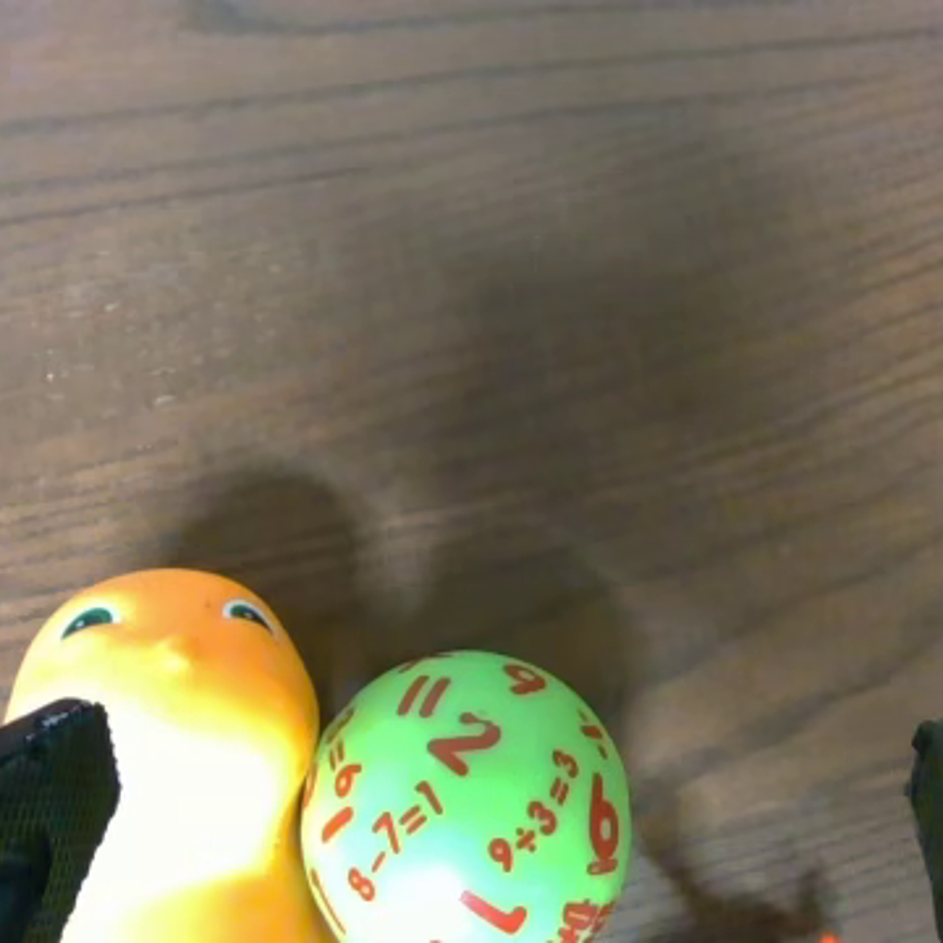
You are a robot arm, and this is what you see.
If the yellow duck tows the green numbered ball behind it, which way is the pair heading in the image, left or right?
left
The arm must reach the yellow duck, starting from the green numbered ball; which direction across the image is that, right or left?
left
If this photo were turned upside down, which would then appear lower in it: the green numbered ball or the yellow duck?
the yellow duck
